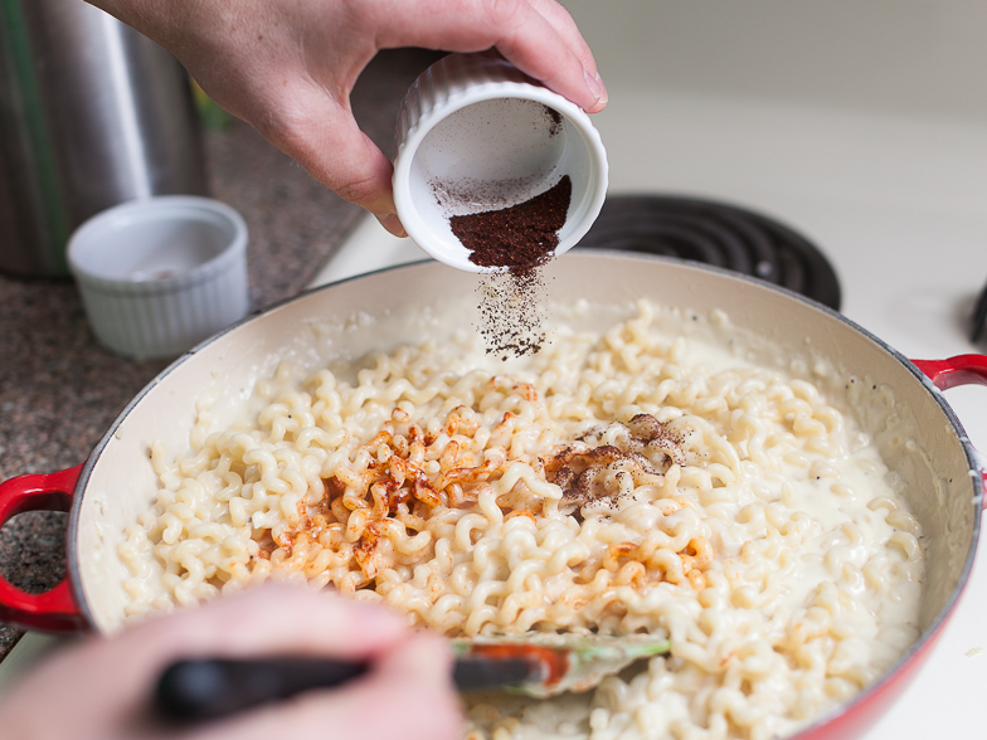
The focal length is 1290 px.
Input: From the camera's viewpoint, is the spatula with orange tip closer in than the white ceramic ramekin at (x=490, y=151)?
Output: Yes.
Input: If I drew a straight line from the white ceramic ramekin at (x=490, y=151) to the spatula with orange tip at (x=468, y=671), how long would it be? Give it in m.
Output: 0.225 m.
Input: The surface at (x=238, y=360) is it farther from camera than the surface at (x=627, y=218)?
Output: No.
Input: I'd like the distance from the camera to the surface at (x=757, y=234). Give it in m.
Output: 0.736 m.
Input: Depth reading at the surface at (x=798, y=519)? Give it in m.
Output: 0.513 m.
